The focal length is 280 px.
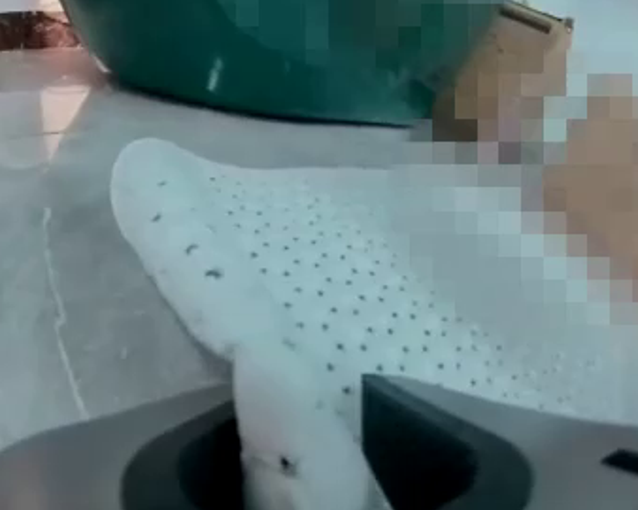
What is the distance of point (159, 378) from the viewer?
0.338 ft

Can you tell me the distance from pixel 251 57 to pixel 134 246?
10.89 inches

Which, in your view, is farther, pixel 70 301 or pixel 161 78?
pixel 161 78

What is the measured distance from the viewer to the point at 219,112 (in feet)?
1.142

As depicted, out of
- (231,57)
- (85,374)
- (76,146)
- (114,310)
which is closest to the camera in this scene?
(85,374)

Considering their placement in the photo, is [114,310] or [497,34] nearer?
[114,310]

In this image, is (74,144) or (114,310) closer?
(114,310)

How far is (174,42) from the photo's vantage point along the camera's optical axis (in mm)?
254

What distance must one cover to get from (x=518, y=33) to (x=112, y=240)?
42.62 inches

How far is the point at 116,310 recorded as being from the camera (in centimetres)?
11.3

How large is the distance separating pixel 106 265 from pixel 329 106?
40.3cm

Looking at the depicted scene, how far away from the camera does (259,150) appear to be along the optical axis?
295mm

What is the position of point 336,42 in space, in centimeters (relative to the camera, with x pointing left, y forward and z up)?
(-2.2, 32.6, 28.6)

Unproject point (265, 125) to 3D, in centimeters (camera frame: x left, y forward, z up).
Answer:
(7.4, 36.3, 17.6)

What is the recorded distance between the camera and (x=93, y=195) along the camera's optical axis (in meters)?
0.159

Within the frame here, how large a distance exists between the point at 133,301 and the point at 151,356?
3.0cm

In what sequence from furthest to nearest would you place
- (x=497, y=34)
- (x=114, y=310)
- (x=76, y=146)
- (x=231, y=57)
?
(x=497, y=34) → (x=231, y=57) → (x=76, y=146) → (x=114, y=310)

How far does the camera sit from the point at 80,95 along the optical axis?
26.9cm

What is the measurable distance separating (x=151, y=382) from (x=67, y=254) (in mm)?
84

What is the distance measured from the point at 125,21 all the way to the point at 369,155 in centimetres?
36.8

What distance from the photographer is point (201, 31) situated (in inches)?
9.79

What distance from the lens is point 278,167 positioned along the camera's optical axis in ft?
0.909

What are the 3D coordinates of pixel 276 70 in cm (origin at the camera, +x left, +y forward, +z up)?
(5.6, 32.1, 23.4)
